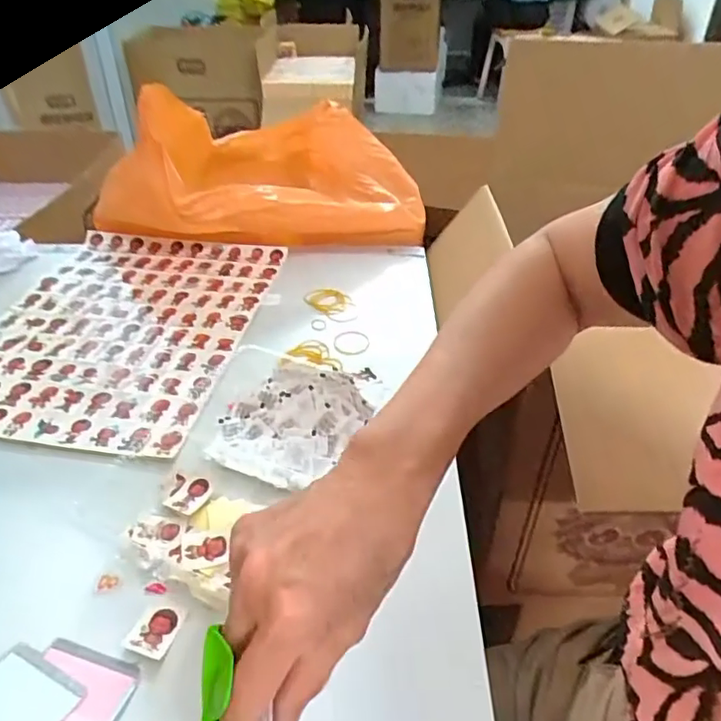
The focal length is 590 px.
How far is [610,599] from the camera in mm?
809

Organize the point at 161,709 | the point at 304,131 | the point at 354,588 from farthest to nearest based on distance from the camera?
the point at 304,131, the point at 161,709, the point at 354,588

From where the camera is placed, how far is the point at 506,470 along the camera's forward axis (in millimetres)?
673

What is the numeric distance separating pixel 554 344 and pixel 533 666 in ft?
0.91

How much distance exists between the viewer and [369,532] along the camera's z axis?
26.4 centimetres

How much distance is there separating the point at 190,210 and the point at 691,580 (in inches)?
24.69

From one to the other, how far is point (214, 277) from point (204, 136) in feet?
0.75

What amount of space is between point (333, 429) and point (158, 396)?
192mm

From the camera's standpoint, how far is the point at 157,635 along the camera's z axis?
0.40 m

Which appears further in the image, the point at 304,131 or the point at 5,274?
the point at 304,131

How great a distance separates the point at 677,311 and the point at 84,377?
1.803 feet

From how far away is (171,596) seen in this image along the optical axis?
1.379ft

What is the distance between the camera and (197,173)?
1.04 meters

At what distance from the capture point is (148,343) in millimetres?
665

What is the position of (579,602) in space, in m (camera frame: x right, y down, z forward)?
(0.302, 0.334, 0.814)

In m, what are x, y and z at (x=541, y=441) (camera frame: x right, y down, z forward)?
(0.200, 0.090, 0.652)

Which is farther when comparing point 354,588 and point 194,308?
point 194,308

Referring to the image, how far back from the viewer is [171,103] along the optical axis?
791 mm

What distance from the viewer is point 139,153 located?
67.3 cm

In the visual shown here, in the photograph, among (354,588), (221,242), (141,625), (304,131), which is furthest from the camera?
(304,131)

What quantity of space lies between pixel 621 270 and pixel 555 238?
0.06m

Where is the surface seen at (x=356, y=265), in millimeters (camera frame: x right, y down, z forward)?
(-6, -139, 862)

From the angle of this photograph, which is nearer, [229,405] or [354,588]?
[354,588]
